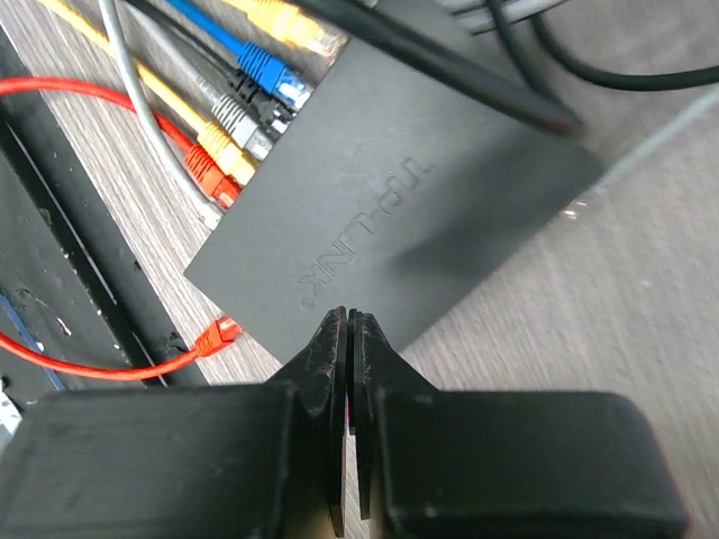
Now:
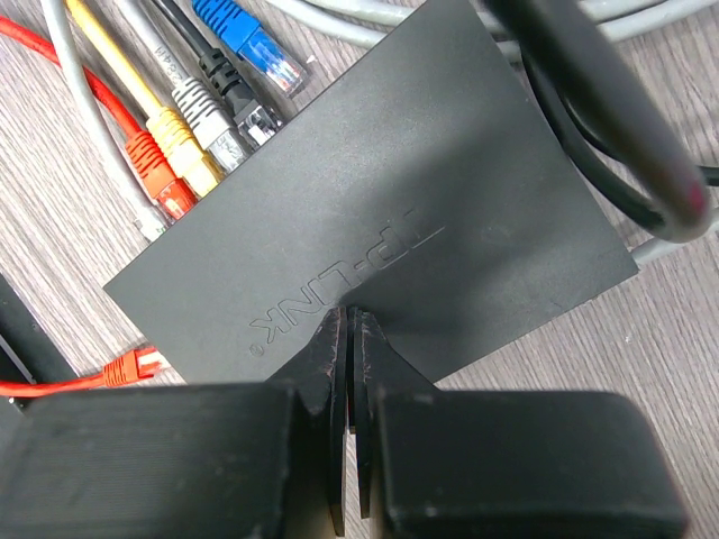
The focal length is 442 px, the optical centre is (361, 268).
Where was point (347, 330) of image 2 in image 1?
on the gripper
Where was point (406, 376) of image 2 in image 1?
on the gripper
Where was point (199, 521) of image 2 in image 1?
on the gripper
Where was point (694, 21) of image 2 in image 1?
out of view
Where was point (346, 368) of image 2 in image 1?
on the gripper
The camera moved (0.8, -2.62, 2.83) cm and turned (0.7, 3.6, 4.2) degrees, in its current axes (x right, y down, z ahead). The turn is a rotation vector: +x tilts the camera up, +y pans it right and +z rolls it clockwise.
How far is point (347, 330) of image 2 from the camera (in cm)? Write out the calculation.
Same point in image 1: it moves with the camera, so can't triangulate
Estimated depth ≈ 12.2 cm
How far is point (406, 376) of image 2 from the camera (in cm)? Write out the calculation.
Same point in image 1: it moves with the camera, so can't triangulate
Estimated depth ≈ 8.9 cm
